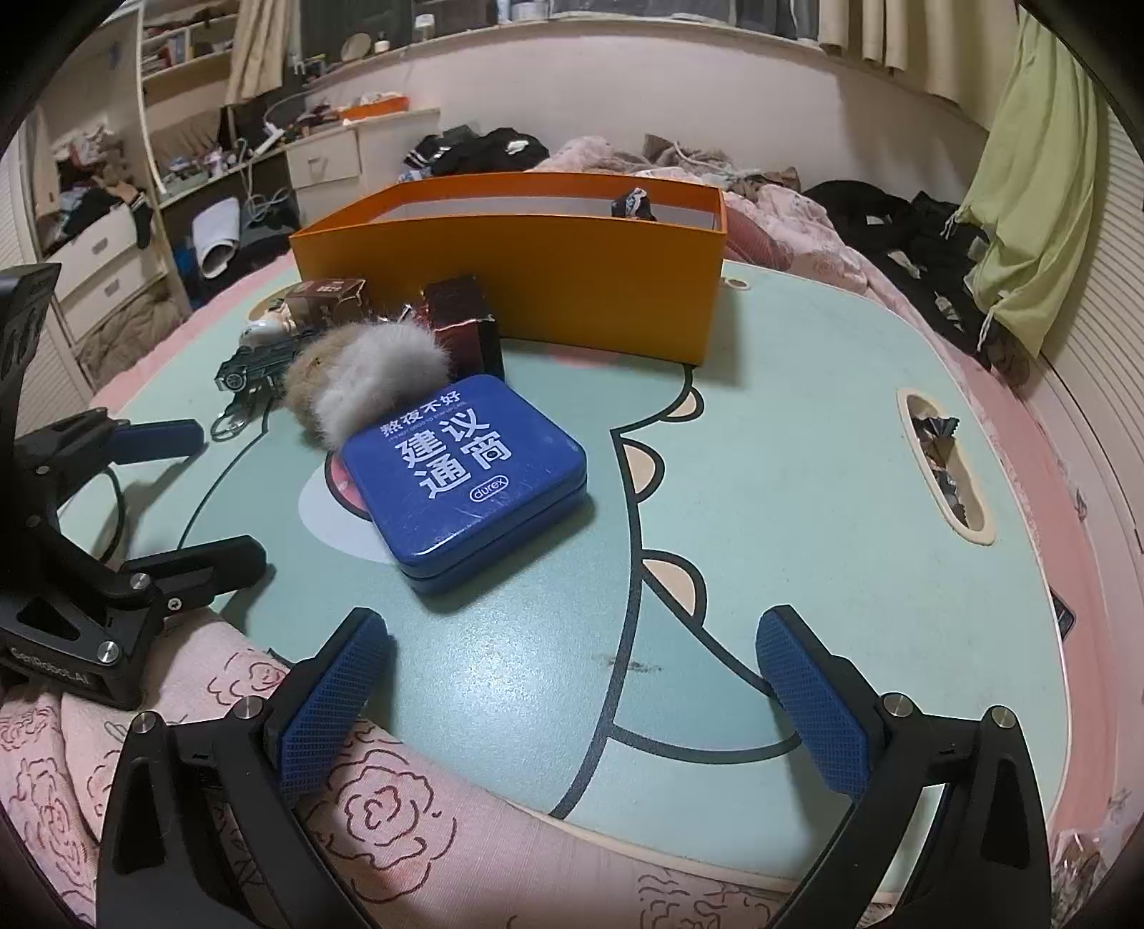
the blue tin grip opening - 61 millimeters
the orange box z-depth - 180 millimeters
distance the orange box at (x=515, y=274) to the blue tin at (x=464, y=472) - 107 millimeters
